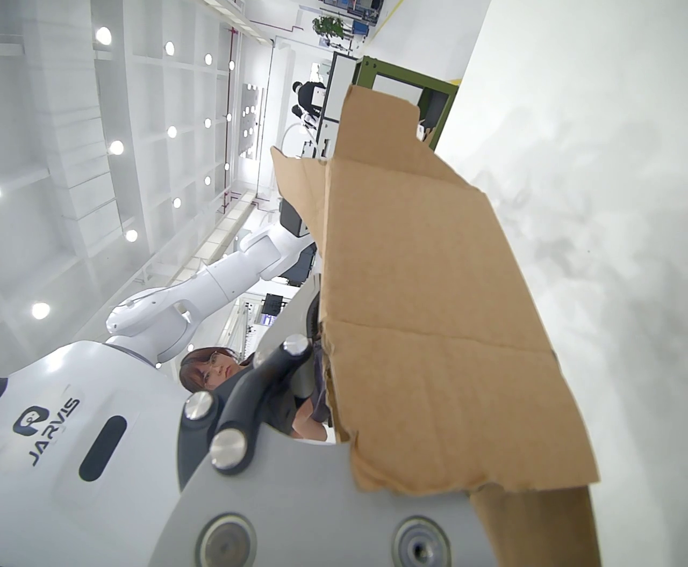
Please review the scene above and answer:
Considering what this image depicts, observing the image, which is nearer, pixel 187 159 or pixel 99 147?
pixel 99 147

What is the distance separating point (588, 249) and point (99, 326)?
5601 mm

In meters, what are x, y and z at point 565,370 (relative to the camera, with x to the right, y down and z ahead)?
(0.220, 0.095, 0.224)

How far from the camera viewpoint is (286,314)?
3.95 inches

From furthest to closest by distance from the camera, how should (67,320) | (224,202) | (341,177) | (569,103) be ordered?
1. (224,202)
2. (67,320)
3. (569,103)
4. (341,177)

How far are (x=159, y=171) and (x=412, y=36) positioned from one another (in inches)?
192.36

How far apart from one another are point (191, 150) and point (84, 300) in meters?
3.664

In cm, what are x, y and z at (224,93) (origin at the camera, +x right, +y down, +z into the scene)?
(-276.9, -444.8, 613.3)

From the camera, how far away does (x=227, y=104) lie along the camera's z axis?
20.754 feet

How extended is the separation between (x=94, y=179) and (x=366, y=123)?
5.536 m

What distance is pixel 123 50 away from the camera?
344.7 centimetres

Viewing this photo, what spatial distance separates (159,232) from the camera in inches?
204.68

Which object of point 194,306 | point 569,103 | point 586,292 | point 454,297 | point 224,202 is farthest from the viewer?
point 224,202

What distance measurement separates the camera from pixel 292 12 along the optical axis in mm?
4799

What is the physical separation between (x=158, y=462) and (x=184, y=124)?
6622 mm

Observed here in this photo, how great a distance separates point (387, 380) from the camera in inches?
2.40

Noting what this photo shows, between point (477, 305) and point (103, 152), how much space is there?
18.725 ft

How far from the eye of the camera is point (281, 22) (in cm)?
505.4

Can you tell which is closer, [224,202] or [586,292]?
[586,292]

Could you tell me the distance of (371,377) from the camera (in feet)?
0.200

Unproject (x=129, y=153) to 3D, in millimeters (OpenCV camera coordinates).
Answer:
(-3520, -2010, 4138)

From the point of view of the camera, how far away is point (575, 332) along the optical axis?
0.729 ft
